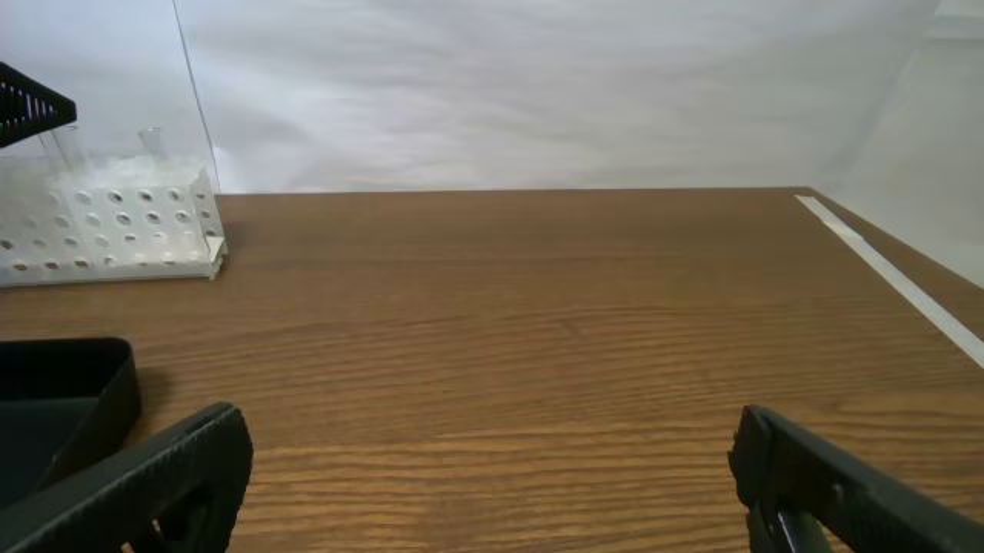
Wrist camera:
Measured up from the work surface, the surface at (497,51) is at 16.3 centimeters.
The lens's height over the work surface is 25.3 centimeters.
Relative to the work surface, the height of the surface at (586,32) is 18.5 centimeters.
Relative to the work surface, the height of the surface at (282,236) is 0.0 centimeters.
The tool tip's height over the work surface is 17.3 centimeters.
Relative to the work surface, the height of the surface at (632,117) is 9.4 centimeters.
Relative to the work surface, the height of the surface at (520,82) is 13.1 centimeters.
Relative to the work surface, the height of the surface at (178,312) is 0.0 centimeters.
